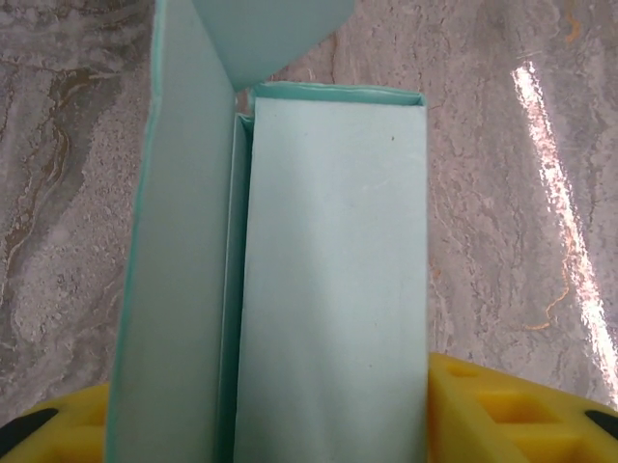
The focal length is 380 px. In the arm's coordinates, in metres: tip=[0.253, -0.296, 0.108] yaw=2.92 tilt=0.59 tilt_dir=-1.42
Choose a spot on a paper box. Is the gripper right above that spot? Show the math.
Paper box: at (333, 269)
Where the gripper would land: (319, 374)
Error right in the image ≈ 0.007 m
Error up in the image ≈ 0.025 m
Image right, in the arm's axes = (cos(yaw), sin(yaw)) = (cos(2.92), sin(2.92)) = (-0.976, 0.220)
Image up, in the arm's axes = (-sin(yaw), cos(yaw)) = (-0.220, -0.976)
Move = error right × image right + error up × image up = 0.007 × (-0.976, 0.220) + 0.025 × (-0.220, -0.976) = (-0.012, -0.023) m
Goal = tip + move = (0.253, -0.296) + (-0.012, -0.023) = (0.241, -0.319) m
Length of the move = √((-0.012)² + (-0.023)²) = 0.026 m
Lined up (within 0.02 m)? 0.026 ≥ 0.02, so no
